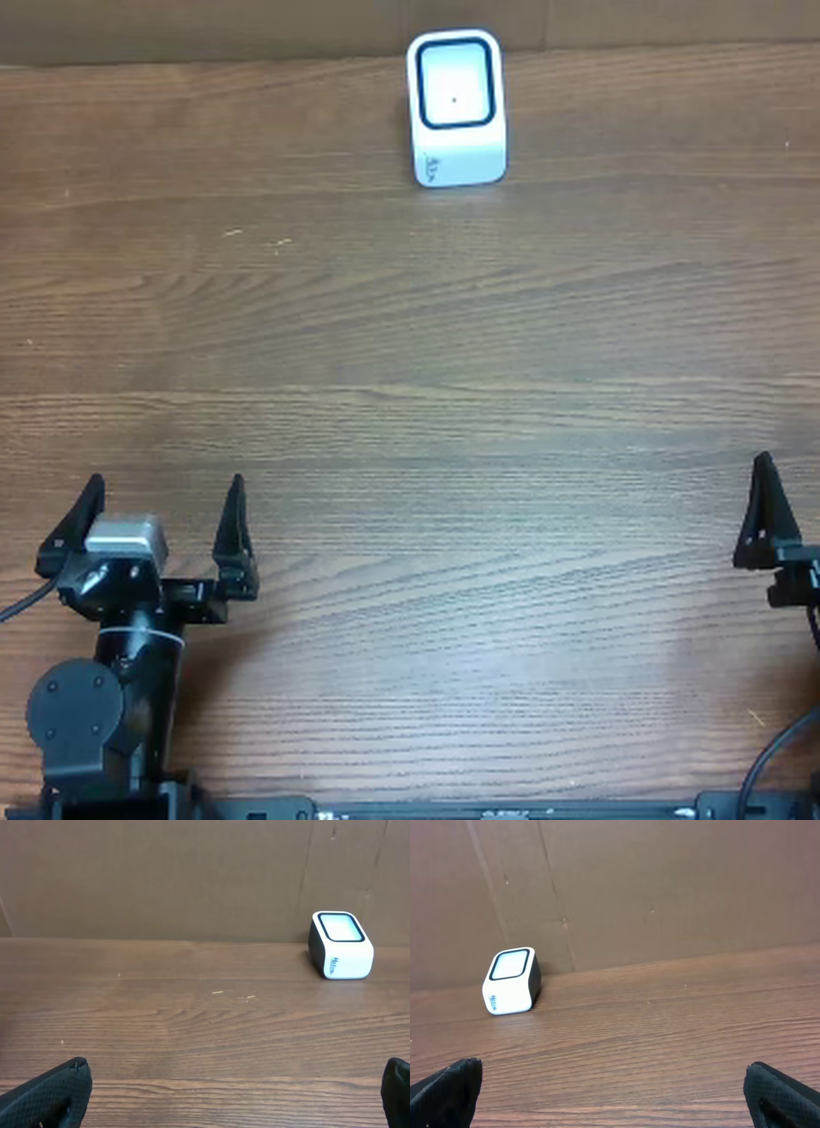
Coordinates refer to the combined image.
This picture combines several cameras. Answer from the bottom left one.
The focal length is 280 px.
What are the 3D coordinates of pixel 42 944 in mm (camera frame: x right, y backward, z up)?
(-334, -606, 61)

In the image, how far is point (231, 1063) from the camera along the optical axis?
31.7 cm

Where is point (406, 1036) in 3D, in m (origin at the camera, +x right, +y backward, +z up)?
(0.270, -0.345, -0.083)

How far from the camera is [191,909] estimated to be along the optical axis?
60.1 cm

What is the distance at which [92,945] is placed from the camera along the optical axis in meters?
0.602

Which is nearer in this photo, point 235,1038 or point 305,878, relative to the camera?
point 235,1038

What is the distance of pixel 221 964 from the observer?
526 millimetres

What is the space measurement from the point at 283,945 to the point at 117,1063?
1.387 feet

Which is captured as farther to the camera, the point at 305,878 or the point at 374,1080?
the point at 305,878

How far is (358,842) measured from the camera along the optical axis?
1.673ft

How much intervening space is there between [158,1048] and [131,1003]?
10.7 cm

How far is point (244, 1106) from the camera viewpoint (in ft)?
0.883

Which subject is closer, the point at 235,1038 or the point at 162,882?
the point at 235,1038

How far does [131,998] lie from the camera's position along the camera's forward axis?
17.10 inches

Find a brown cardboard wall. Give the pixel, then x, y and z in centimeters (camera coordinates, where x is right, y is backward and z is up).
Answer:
(213, 879), at (1.9, -56.6, 19.2)

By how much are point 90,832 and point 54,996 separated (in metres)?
0.318

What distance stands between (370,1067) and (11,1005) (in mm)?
485

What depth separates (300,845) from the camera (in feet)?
1.709
